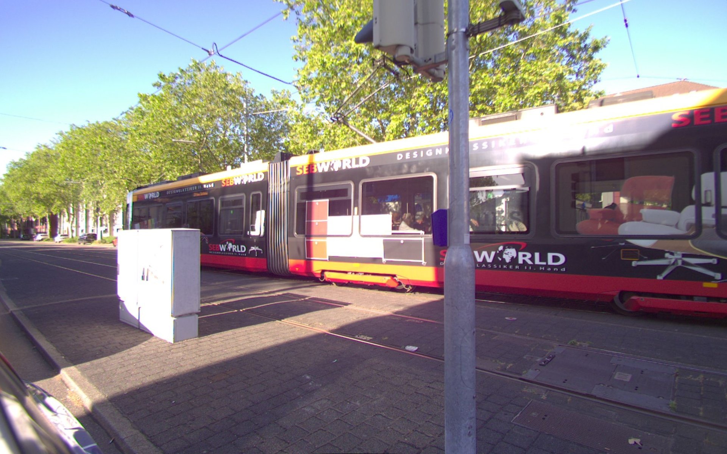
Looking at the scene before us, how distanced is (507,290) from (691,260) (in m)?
2.53

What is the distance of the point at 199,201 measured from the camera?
1300 cm

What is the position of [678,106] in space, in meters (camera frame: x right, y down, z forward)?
(4.61, -1.66, 5.43)

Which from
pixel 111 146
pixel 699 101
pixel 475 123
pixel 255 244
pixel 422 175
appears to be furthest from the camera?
pixel 111 146

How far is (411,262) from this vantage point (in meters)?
7.74

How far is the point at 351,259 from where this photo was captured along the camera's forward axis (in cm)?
862

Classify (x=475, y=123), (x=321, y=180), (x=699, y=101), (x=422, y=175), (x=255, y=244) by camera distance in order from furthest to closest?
(x=255, y=244) > (x=321, y=180) > (x=422, y=175) > (x=699, y=101) > (x=475, y=123)

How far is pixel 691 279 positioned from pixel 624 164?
301cm

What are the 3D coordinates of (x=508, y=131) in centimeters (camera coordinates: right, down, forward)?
(267, -162, 669)

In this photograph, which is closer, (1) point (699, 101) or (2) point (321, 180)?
(1) point (699, 101)

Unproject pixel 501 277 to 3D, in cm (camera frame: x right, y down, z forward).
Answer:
(255, 90, 671)

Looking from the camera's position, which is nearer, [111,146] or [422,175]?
[422,175]

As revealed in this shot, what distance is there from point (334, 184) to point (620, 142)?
18.3ft

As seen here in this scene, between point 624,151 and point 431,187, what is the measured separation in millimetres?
4804

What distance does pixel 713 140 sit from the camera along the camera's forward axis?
5.16m

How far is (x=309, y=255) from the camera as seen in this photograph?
30.5 ft

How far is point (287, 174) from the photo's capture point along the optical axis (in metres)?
10.0

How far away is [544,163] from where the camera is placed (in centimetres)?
631

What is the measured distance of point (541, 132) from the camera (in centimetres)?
638

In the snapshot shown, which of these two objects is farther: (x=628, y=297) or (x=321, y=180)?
(x=321, y=180)

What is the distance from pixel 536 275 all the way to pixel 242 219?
11.7 metres

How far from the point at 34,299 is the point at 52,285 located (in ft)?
9.30

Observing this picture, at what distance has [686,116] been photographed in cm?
532
